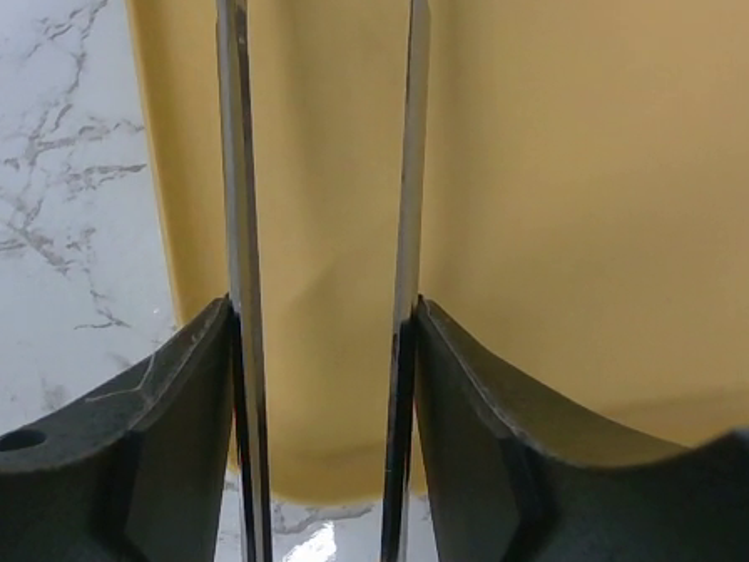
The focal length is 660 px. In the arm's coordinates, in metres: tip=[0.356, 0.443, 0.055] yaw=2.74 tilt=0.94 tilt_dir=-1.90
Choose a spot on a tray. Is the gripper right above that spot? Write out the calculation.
Tray: at (602, 74)
Spot straight below the gripper: (336, 308)
Offset right in the picture ≈ 0.073 m
Offset up in the picture ≈ 0.063 m
Picture right, in the arm's axes = (cos(yaw), sin(yaw)) = (cos(2.74), sin(2.74)) = (-0.920, 0.391)
Picture up, in the arm's axes = (-sin(yaw), cos(yaw)) = (-0.391, -0.920)
Move = offset right · picture right + offset up · picture up = 0.073 · (-0.920, 0.391) + 0.063 · (-0.391, -0.920) = (-0.092, -0.029) m
Goal = tip + move = (0.356, 0.443) + (-0.092, -0.029) = (0.264, 0.414) m
Distance to move = √((-0.092)² + (-0.029)²) = 0.096 m
Lined up (within 0.02 m)? 0.096 ≥ 0.02, so no
